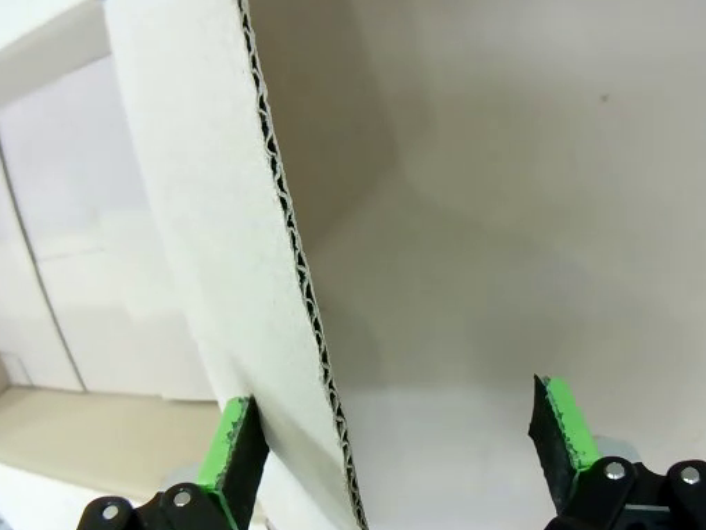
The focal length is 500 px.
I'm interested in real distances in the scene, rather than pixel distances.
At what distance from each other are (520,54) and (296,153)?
0.414 feet

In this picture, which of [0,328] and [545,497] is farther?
[0,328]

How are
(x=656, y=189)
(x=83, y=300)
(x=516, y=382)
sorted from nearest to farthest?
(x=656, y=189) < (x=516, y=382) < (x=83, y=300)

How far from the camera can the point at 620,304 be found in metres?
0.250

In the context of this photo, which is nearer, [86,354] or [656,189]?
[656,189]

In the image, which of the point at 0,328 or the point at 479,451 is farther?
the point at 0,328

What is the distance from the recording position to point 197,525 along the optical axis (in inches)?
3.49

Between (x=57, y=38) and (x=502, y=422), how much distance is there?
32.3 cm

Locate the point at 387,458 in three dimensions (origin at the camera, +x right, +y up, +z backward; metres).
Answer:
(0.023, -0.134, -0.332)

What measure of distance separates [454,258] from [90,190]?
9.28 inches

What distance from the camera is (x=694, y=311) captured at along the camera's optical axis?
23.9 centimetres

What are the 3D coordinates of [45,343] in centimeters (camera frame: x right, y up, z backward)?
(-26.8, -6.5, -37.8)

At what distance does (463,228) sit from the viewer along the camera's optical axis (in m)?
0.258

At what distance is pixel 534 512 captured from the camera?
322 millimetres

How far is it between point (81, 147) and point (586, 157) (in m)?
0.300

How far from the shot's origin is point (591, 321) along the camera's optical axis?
0.847ft

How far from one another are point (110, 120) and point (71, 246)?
10.5cm

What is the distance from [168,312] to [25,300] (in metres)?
0.159

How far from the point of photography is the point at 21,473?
30.0 centimetres

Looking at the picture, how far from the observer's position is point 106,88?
0.270 m

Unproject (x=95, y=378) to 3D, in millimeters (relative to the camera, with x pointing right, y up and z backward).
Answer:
(-215, -91, -375)

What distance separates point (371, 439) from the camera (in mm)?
329

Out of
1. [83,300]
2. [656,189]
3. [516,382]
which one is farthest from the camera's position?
[83,300]
